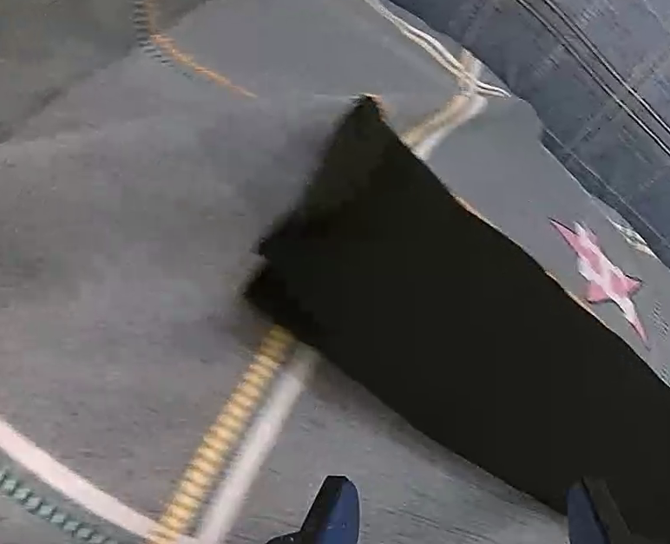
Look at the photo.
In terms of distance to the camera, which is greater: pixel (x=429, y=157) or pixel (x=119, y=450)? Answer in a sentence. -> Comparing pixel (x=119, y=450) and pixel (x=429, y=157), the more distant object is pixel (x=429, y=157).
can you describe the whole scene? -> a long black piece of fabric lies across a grey cloth decorated with yellow, white and teal lines and a pink and white star. blue-grey fabric with dark lines shows in the top right corner. two dark gripper tips poke in at the bottom, and the picture is a bit blurry.
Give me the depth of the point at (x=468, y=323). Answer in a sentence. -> The z-distance from the camera to the point at (x=468, y=323) is 20.6 cm.
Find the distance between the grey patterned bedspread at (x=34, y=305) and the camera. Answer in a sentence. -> Along the camera's viewing axis, the grey patterned bedspread at (x=34, y=305) is 13.1 cm out.
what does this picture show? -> a long piece of black fabric lying on a grey patterned cloth, seen from just above a gripper.
